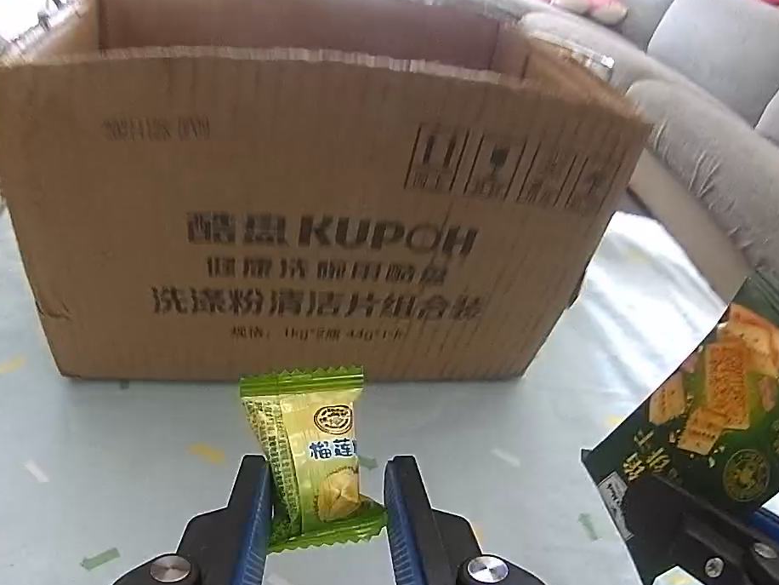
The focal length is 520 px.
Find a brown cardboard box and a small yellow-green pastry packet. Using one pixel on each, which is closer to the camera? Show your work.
Brown cardboard box: pixel (246, 180), depth ~ 16.0 cm
Small yellow-green pastry packet: pixel (298, 411), depth ~ 12.4 cm
Comparison: 12.4 < 16.0
Closer: small yellow-green pastry packet
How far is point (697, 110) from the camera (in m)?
0.848
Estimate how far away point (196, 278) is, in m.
0.188
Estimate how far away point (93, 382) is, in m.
0.228
